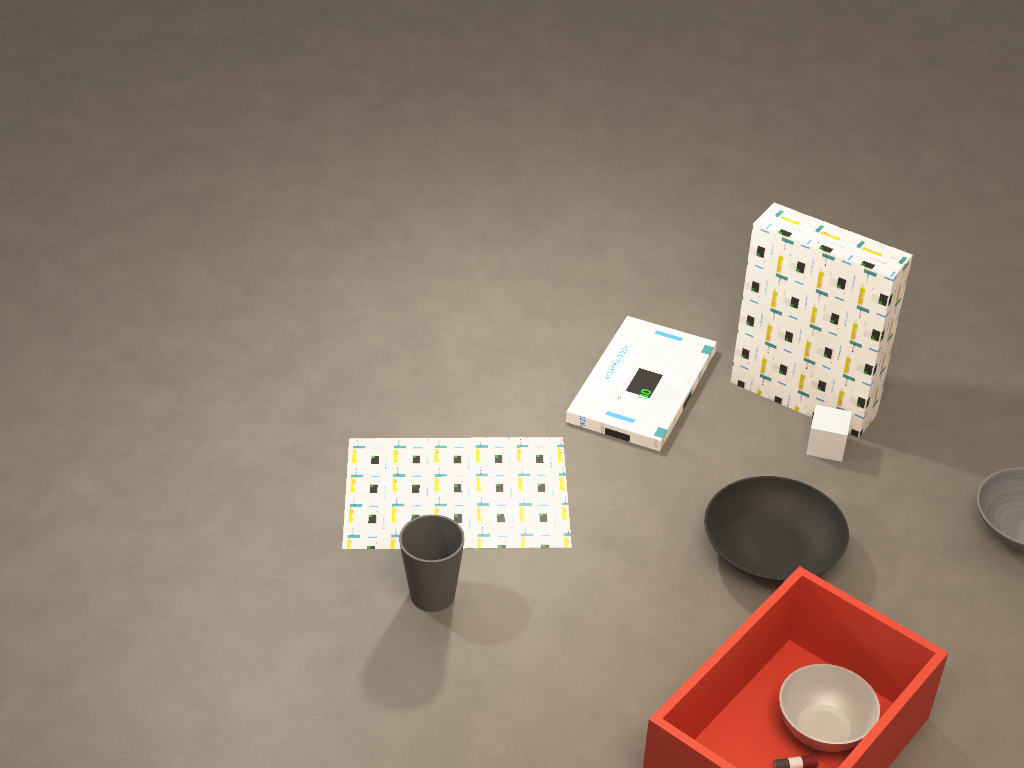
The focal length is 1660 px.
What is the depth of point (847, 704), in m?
1.96
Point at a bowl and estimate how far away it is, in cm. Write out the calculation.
Position in the image: (775, 528)
Endpoints: (705, 529), (848, 529)
Apparent size = 848 - 705 = 143 px
Actual size ~ 18.4 cm
Depth = focal length * actual size / apparent size = 1660 * 18.4 / 143 = 213.6 cm
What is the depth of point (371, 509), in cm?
220.1
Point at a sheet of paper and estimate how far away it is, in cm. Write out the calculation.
Position in the image: (459, 487)
Endpoints: (346, 493), (566, 492)
Apparent size = sqrt((566 - 346)**2 + (493 - 492)**2) = 220 px
Actual size ~ 29.5 cm
Depth = focal length * actual size / apparent size = 1660 * 29.5 / 220 = 222.6 cm
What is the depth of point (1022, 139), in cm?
292.1
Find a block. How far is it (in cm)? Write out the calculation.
Position in the image: (828, 433)
Endpoints: (824, 457), (834, 408)
Apparent size = sqrt((834 - 824)**2 + (457 - 408)**2) = 50 px
Actual size ~ 6.9 cm
Depth = focal length * actual size / apparent size = 1660 * 6.9 / 50 = 229.1 cm
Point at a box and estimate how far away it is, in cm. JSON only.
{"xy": [641, 383], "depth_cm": 237.3}
